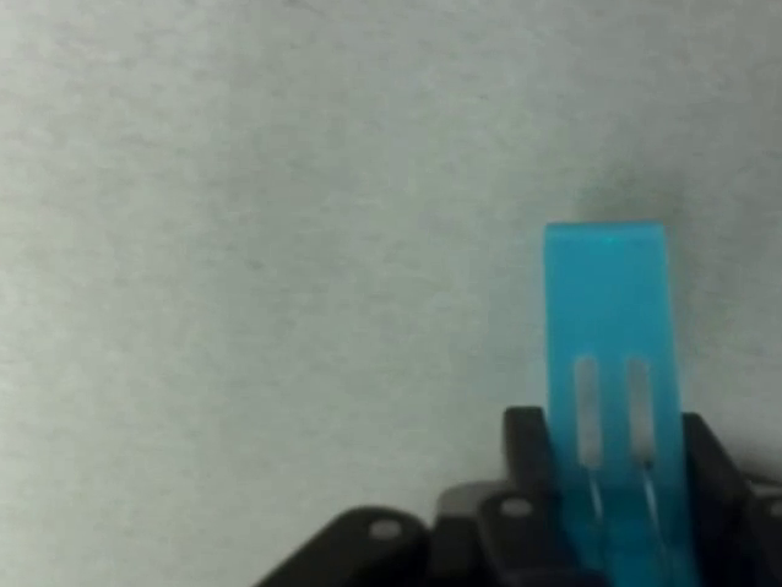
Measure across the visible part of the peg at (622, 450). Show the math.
Actual size ≈ 2.2 cm
Endpoints: (556, 459), (683, 443)
Size in pixels = √((683 - 556)² + (459 - 443)²) = 128 px
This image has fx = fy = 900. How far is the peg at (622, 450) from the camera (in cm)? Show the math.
Depth = focal length × actual size / size in pixels = 900 × 2.2 / 128 = 15.5 cm
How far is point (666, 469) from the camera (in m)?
0.15
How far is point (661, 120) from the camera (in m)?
0.19
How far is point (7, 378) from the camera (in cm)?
20.9
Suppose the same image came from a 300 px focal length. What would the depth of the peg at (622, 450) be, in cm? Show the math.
Depth = focal length × actual size / size in pixels = 300 × 2.2 / 128 = 5.2 cm
